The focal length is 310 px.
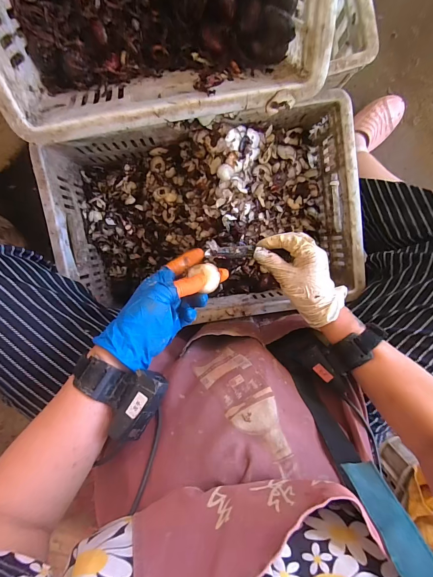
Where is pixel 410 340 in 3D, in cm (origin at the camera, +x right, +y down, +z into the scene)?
(24.9, 6.7, 39.7)

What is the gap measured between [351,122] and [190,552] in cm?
52.9

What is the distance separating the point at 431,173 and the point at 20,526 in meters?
0.971

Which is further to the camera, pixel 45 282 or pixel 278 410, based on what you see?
pixel 45 282

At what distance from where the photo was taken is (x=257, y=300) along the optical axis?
0.516 m

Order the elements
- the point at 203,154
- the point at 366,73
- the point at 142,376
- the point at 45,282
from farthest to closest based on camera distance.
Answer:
the point at 366,73 > the point at 203,154 > the point at 45,282 > the point at 142,376

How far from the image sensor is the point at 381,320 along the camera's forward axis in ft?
1.386

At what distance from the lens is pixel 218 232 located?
0.508 meters

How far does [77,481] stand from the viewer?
0.298 meters

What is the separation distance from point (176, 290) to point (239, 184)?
0.809 ft

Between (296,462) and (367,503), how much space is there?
0.095 metres

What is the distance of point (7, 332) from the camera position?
356 millimetres

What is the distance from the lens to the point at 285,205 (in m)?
0.567

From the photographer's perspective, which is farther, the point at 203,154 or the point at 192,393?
the point at 203,154

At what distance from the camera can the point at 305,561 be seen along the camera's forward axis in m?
0.190

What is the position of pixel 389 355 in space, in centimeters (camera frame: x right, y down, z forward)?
(19.6, 7.6, 35.0)

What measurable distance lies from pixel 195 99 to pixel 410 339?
392 millimetres

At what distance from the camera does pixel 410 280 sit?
428 mm

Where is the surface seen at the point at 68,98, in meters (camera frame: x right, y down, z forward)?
(-0.186, -0.239, 0.388)

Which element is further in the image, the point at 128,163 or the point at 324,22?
the point at 128,163

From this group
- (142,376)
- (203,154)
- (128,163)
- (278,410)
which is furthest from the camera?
(128,163)

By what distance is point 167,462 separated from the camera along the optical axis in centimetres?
31.3

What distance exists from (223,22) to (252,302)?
1.228 feet
